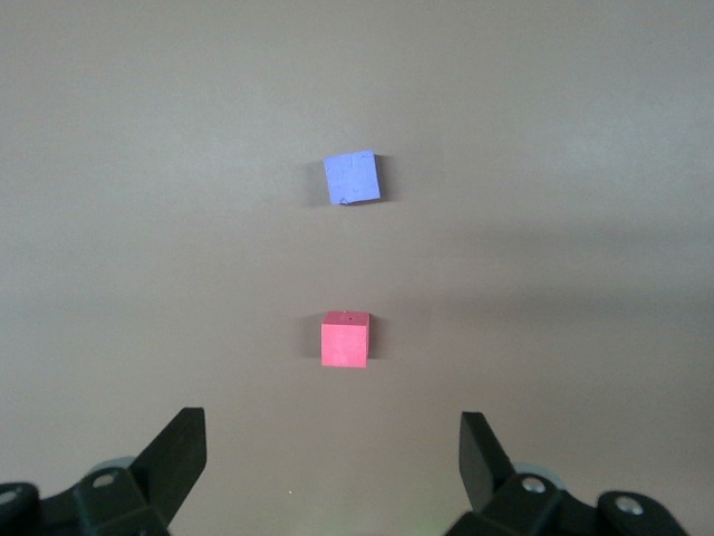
### The purple-blue block at (351, 178) and the pinkish-red block at (345, 341): distance?
~21.2 centimeters

### Find out if the purple-blue block at (351, 178) is farther than 80 centimeters from the camera
no

### From the spot at pixel (267, 197), how far is the spot at pixel (672, 47)?
~55.1 centimeters

### I'd like the distance from the camera to the spot at pixel (482, 154).
~57.3 centimeters

### How far away from the viewer does the pinkish-red block at (345, 341) sit?
~57.6 centimeters

### How far away from the viewer does the spot at pixel (267, 197) sit?
~60.2 centimeters

